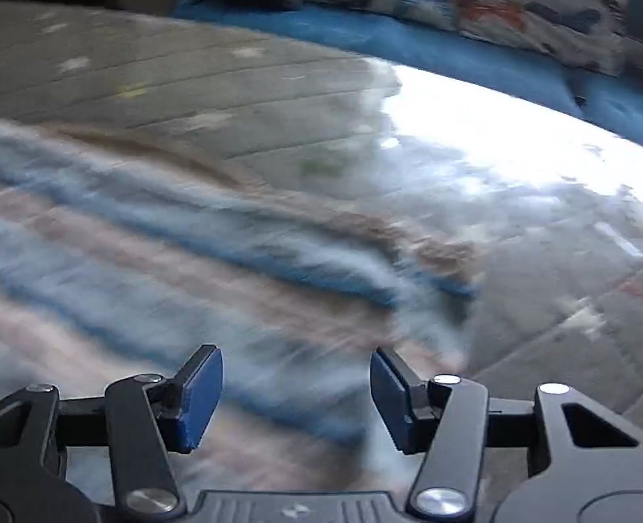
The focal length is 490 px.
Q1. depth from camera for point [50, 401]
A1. about 81 mm

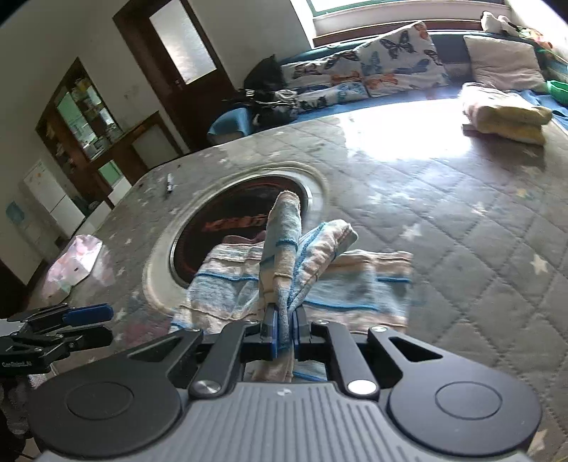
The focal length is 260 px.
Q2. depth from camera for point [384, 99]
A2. about 1358 mm

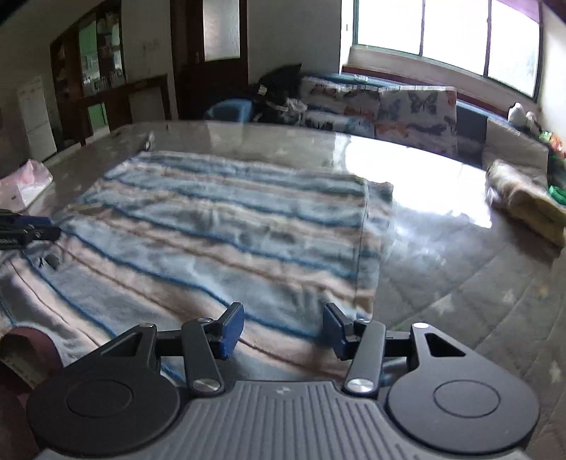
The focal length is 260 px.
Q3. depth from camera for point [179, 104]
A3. about 2358 mm

